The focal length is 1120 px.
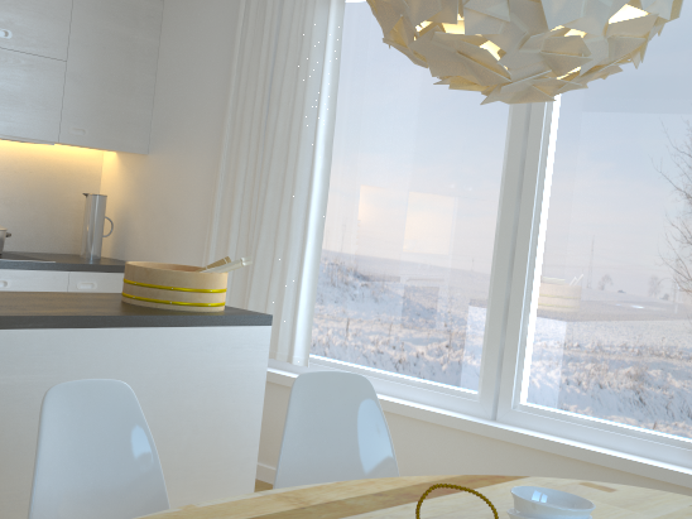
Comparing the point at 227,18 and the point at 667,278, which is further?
the point at 227,18

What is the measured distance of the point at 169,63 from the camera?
6.04 meters

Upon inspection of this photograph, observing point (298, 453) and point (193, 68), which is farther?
point (193, 68)

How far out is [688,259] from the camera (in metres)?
4.28

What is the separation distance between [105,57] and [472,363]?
8.37 feet

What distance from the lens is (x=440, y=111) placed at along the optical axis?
502cm

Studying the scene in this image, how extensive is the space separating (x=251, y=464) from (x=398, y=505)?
5.60ft

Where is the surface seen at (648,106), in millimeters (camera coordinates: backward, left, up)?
(-4399, -1180, 598)

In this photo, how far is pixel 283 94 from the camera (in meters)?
5.37

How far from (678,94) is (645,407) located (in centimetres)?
121

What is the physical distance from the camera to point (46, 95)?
18.3 ft

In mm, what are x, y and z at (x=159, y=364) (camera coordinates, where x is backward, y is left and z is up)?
(-3695, 618, -347)

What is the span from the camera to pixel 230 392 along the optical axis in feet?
13.0

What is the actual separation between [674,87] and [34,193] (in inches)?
135

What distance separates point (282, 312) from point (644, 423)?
176cm

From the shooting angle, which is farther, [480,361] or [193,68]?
[193,68]

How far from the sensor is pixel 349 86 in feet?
17.6

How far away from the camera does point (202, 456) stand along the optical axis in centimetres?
390

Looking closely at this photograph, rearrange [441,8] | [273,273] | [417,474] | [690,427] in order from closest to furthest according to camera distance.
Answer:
[441,8] < [690,427] < [417,474] < [273,273]

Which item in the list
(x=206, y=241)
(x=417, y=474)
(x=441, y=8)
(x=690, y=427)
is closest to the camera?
(x=441, y=8)

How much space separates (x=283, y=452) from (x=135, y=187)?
3.42 meters

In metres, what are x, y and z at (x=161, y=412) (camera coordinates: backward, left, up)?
(-3.72, 0.62, -0.51)

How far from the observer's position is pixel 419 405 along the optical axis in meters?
4.92
